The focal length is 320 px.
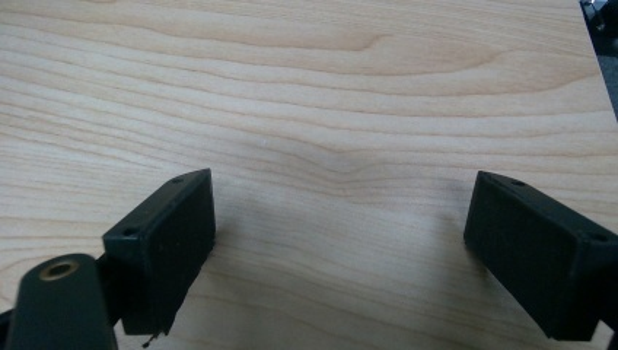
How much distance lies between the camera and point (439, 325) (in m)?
0.090

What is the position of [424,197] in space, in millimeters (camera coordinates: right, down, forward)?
(40, 8, 109)

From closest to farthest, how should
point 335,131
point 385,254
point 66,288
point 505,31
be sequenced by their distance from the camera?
point 66,288, point 385,254, point 335,131, point 505,31

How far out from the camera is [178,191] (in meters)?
0.076

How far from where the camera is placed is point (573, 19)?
15.0 centimetres

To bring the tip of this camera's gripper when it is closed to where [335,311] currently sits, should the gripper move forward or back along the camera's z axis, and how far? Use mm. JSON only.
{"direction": "back", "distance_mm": 20}

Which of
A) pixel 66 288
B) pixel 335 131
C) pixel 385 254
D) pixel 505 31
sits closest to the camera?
pixel 66 288

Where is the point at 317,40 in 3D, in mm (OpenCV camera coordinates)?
(4, -62, 145)

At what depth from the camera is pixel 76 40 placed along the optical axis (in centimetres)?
14.7

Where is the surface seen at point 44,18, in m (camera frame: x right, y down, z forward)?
(-0.129, -0.076, 0.154)

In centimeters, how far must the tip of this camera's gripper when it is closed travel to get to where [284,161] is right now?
2.1

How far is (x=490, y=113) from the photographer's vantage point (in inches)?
4.91

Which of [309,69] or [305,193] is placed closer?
[305,193]

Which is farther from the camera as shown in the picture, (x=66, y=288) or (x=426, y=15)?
(x=426, y=15)

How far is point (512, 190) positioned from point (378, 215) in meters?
0.041

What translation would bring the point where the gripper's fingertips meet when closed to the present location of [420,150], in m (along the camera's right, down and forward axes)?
(0.033, -0.015, 0.005)

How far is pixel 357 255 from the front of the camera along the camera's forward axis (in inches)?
3.93

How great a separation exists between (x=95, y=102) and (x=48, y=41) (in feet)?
0.161

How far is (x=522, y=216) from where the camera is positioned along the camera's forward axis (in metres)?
0.070

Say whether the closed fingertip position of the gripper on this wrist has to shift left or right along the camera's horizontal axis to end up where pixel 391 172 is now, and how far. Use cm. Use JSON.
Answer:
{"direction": "right", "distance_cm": 2.1}

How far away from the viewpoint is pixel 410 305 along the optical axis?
93 mm

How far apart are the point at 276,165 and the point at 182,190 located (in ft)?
0.143

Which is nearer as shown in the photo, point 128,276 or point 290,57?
point 128,276

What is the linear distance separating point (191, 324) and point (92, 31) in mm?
143

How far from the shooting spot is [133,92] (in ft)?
0.433

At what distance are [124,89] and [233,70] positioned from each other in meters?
0.046

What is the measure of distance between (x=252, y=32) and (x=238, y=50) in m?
0.013
